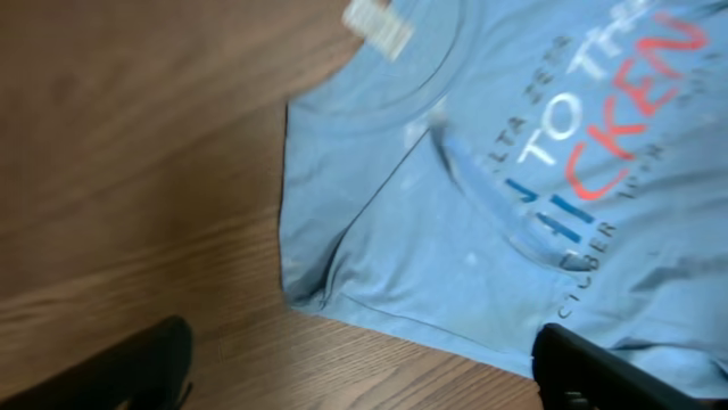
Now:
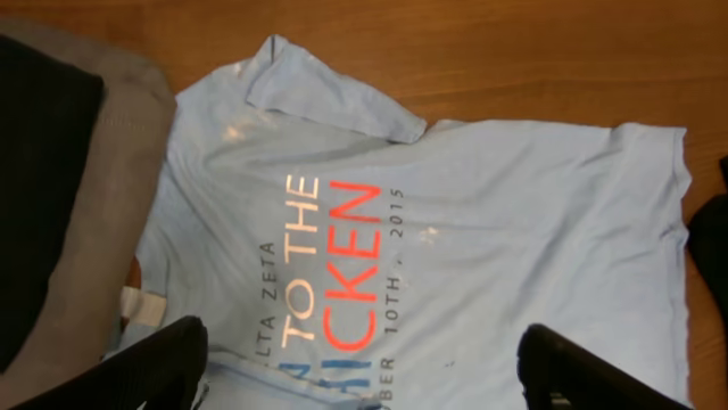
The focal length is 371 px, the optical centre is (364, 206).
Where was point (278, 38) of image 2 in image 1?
out of view
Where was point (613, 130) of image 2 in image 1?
out of view
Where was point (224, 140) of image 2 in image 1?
out of view
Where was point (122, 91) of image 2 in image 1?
out of view
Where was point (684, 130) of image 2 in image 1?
out of view
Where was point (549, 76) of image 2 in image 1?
out of view
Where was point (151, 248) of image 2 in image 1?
out of view
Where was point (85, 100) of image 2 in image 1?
out of view
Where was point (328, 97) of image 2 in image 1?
out of view
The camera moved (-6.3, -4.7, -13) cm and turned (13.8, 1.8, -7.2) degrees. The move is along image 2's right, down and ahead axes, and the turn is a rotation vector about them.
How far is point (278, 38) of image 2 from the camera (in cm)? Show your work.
Same point in image 1: out of view, so can't triangulate
Depth by eye: about 38.9 cm
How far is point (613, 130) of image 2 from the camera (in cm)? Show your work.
Same point in image 1: out of view, so can't triangulate
Depth by eye: about 49.9 cm
